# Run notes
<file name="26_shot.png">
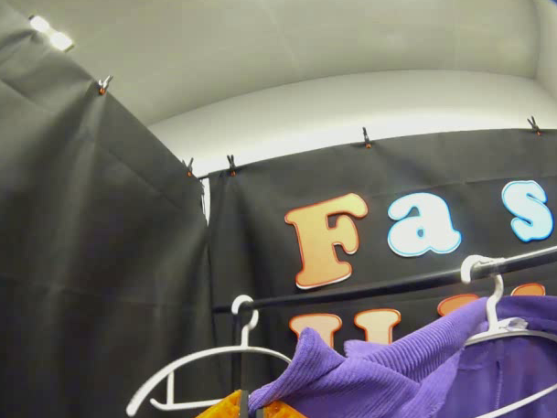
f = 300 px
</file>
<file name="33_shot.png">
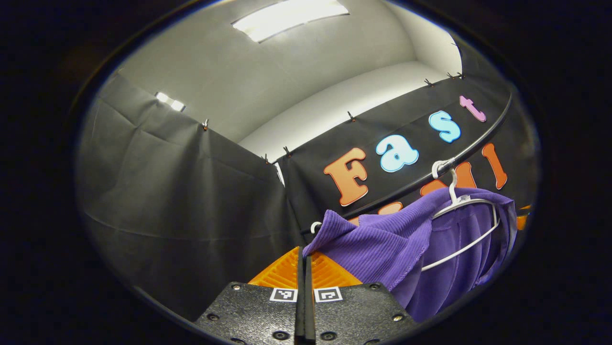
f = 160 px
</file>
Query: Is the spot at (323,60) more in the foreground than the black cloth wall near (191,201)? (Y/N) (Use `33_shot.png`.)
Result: N
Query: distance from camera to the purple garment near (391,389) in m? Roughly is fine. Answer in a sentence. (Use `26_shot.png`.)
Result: As far as I can tell, the purple garment near (391,389) is 0.12 metres from the camera.
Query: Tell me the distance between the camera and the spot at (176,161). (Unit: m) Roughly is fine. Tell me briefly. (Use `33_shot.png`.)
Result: The depth of the spot at (176,161) is 0.37 metres.
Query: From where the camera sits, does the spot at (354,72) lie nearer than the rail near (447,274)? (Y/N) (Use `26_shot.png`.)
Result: N
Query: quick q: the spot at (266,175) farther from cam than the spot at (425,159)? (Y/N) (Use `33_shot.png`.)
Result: Y
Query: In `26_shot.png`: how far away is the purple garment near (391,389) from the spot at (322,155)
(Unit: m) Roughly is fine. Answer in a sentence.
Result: distance from the spot at (322,155) to the purple garment near (391,389) is roughly 1.08 metres
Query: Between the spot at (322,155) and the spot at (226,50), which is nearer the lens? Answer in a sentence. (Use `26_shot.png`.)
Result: The nearer to the camera, of the spot at (226,50) and the spot at (322,155), is the spot at (322,155).
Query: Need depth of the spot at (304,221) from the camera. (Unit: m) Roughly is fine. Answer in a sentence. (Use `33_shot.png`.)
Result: Seen from the camera, the spot at (304,221) lies at a depth of 0.88 metres.
